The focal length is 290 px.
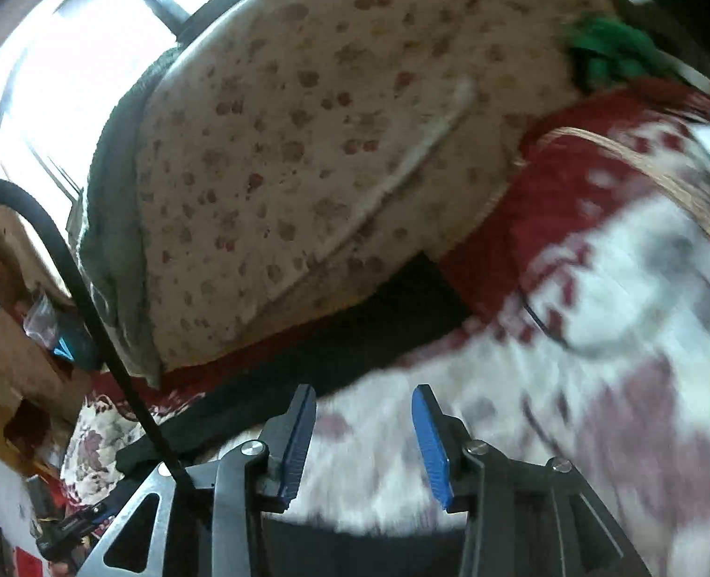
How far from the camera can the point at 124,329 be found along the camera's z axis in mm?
520

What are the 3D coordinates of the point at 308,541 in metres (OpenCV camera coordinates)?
(-0.038, 0.194, 0.158)

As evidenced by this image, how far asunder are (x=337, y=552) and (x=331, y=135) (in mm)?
446

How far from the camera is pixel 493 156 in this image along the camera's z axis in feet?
0.886

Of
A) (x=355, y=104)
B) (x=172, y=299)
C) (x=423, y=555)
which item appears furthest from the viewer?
(x=172, y=299)

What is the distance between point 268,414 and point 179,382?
379 mm

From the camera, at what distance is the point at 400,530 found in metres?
0.141

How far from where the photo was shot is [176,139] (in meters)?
0.381

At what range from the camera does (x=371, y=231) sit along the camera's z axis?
0.341 m

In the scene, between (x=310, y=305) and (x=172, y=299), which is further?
(x=172, y=299)

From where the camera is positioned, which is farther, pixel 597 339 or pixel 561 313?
pixel 561 313

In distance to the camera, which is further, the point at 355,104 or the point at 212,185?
the point at 212,185

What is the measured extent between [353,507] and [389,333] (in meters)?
0.174

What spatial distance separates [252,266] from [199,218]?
15.1 centimetres

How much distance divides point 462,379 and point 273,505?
19.3 centimetres

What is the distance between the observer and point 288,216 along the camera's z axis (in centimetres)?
37.8

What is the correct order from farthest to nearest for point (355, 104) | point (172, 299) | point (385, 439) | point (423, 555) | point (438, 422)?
1. point (172, 299)
2. point (355, 104)
3. point (385, 439)
4. point (423, 555)
5. point (438, 422)

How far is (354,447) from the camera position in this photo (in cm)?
21.1

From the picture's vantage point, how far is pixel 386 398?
238 millimetres

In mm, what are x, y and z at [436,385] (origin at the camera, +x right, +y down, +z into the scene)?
(68, 80, 224)

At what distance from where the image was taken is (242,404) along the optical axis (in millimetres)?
314

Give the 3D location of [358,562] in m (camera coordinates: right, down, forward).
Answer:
(0.001, 0.187, 0.131)

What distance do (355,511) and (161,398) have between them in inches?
23.31
